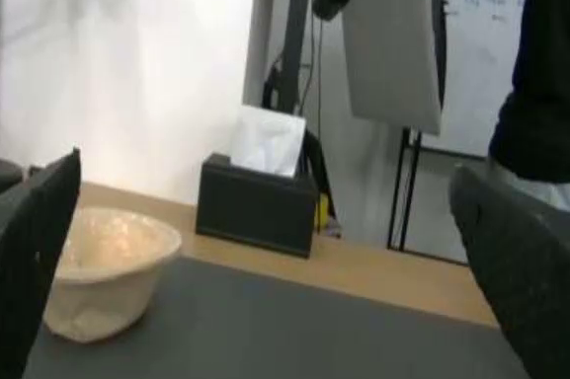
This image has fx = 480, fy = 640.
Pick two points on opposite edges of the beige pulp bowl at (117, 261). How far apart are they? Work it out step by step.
Physical span ≈ 15.9 cm
Edges: (91, 342), (133, 213)
Span in the image = √((133 - 91)² + (342 - 213)²) = 136 px
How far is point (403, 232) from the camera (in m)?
2.318
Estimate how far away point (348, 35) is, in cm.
215.8
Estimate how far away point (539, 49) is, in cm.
128.8
